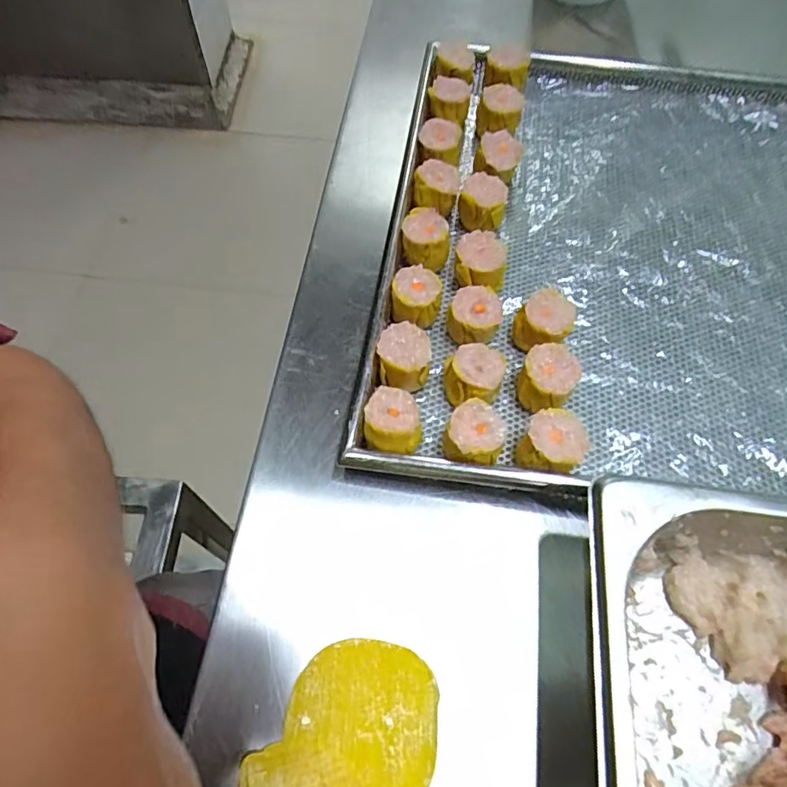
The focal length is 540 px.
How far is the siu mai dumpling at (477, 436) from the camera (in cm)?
33.2
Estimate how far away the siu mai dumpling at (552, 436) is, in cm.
32.9
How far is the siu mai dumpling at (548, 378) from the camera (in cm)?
35.4
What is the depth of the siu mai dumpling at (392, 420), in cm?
33.7
